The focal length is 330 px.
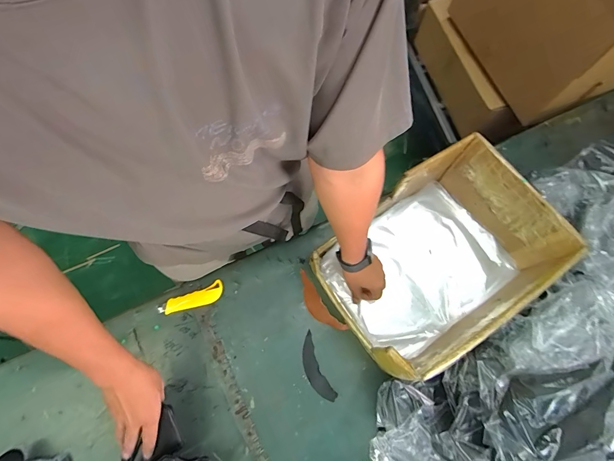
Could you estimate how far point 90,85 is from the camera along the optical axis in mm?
184

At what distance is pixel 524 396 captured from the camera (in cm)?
51.3

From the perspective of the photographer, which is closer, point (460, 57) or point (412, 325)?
point (412, 325)

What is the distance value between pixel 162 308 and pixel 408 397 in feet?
1.771

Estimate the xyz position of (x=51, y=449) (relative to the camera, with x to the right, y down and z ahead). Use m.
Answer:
(-0.489, 0.418, 0.621)

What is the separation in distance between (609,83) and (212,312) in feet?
4.182

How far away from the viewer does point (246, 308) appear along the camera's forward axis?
0.728 m

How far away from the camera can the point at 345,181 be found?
41.3 centimetres

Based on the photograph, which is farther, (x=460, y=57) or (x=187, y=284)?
(x=460, y=57)

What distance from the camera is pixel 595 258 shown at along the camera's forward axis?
548 millimetres

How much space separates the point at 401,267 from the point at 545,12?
81.7cm

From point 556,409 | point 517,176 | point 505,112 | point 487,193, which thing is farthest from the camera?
point 505,112

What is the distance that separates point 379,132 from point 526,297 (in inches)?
15.78

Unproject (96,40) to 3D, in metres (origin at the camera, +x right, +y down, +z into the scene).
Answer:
(-0.106, -0.096, 0.165)

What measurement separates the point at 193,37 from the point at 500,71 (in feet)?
3.829

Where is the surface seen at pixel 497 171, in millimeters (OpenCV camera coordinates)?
(376, -116, 642)

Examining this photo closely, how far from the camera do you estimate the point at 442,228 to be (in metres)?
0.774

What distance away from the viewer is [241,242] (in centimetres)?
61.2

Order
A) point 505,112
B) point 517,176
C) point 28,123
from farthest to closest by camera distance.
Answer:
point 505,112
point 517,176
point 28,123

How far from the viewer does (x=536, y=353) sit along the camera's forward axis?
54.1 centimetres

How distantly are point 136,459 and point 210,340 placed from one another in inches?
9.04

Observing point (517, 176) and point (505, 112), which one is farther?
point (505, 112)

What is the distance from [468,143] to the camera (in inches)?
25.52
